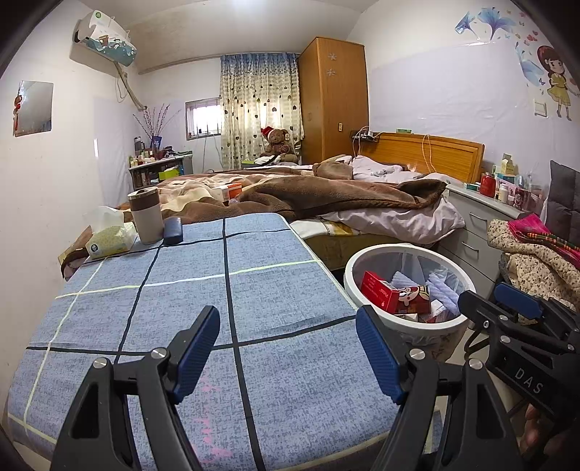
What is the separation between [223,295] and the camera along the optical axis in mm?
317

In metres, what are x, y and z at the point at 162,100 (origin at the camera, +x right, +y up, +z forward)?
(-1.564, 1.893, 2.024)

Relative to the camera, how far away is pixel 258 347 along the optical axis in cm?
23.1

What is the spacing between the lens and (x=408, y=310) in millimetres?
305

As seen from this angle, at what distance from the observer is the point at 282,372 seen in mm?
201

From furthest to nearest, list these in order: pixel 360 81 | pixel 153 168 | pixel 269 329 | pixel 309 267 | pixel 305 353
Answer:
pixel 153 168, pixel 360 81, pixel 309 267, pixel 269 329, pixel 305 353

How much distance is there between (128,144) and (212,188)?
6.416 feet

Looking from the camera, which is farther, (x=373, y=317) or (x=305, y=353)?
(x=305, y=353)

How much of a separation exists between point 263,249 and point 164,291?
0.677 feet

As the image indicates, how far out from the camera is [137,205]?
44.3 cm

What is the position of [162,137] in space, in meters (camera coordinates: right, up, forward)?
(-1.572, 1.420, 2.251)

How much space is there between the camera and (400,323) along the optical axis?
0.24 meters

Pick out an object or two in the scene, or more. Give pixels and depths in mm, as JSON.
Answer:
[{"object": "blue checked table", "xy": [224, 296], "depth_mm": 314}, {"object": "red box", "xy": [377, 291], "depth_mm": 320}, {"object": "dark blue case", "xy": [173, 231], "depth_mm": 497}, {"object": "brown-and-beige cup", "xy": [145, 214], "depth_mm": 460}, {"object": "tissue pack", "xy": [108, 238], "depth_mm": 425}]

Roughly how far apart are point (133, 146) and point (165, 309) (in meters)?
2.75

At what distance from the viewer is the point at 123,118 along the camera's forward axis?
1.65m

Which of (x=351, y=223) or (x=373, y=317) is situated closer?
(x=373, y=317)

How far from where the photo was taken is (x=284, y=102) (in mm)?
2365

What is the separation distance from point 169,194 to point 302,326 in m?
1.12
